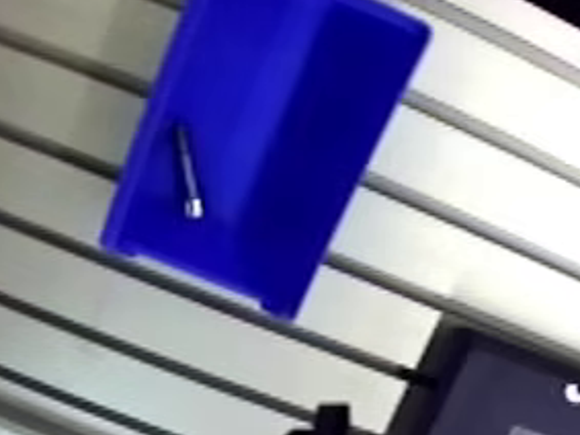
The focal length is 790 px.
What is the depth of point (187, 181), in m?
0.400
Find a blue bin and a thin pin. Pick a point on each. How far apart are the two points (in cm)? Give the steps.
Blue bin: pixel (294, 56), depth: about 38.4 cm
Thin pin: pixel (183, 142), depth: about 39.0 cm
Gap in the image plane: about 7.2 cm
Depth gap = 39.0 - 38.4 = 0.6 cm
Straight-line distance = sqrt(gap in the image plane^2 + depth gap^2) = sqrt(7.2^2 + 0.6^2) = 7.2 cm
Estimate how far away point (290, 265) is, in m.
0.383
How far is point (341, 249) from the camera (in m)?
0.436
